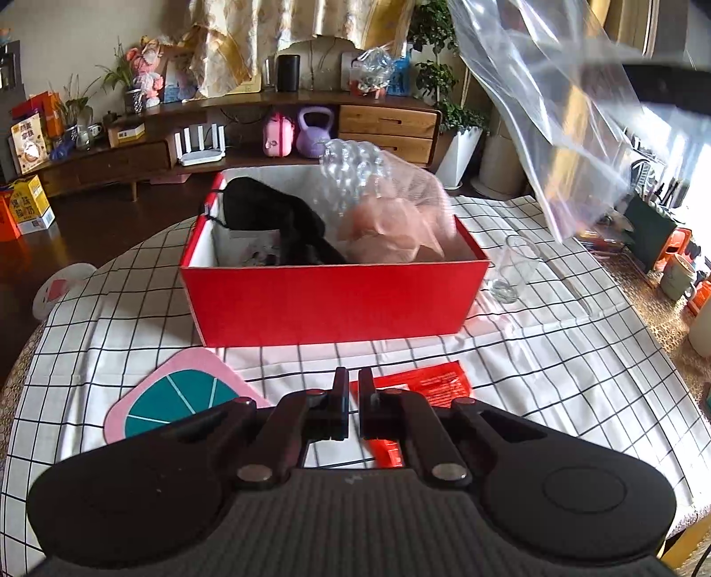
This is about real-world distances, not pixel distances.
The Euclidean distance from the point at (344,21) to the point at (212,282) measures 1.62 m.
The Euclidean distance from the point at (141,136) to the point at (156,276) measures 1.44 m.
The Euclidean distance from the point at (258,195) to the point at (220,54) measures 1.50 m.
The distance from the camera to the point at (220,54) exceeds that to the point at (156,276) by 0.85 m.
